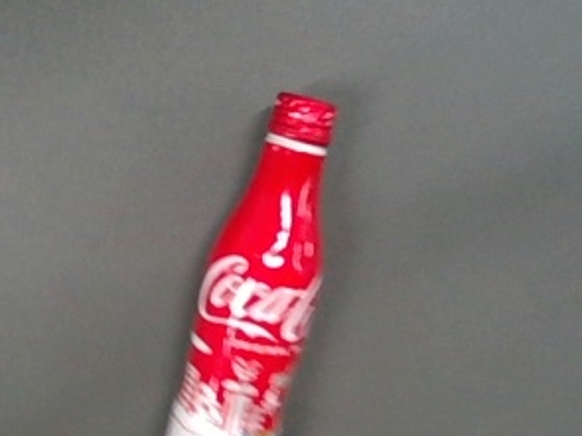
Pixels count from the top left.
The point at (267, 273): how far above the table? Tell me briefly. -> It's 52 mm up.
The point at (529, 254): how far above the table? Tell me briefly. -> It's 0 mm up.
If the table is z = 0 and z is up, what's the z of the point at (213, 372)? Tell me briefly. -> It's 49 mm up.
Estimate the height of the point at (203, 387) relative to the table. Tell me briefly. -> Its height is 46 mm.
